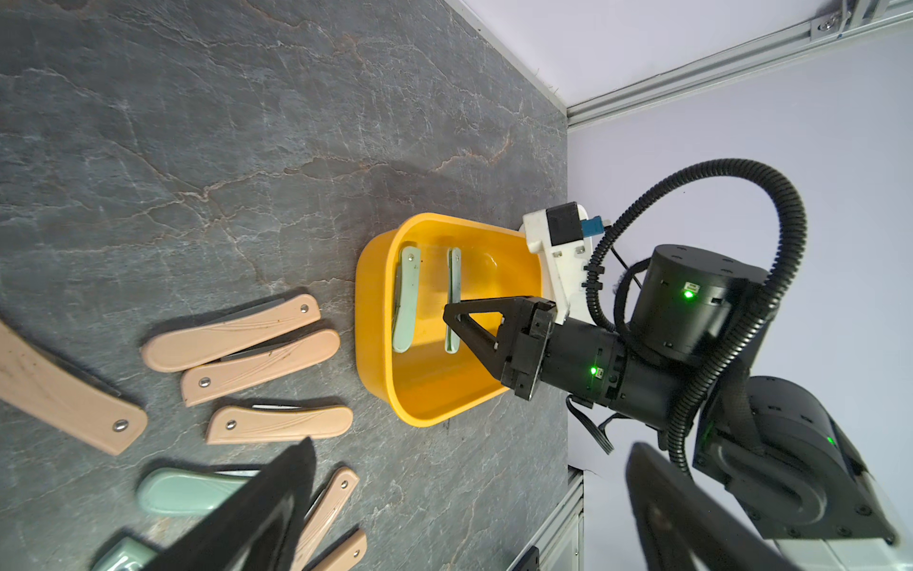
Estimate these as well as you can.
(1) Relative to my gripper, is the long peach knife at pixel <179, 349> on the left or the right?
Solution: My answer: left.
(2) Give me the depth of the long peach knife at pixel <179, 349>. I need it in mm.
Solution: Estimated at 187 millimetres.
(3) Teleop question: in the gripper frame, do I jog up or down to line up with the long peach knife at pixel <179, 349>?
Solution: Move the gripper down.
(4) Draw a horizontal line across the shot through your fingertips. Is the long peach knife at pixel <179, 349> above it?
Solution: Yes.
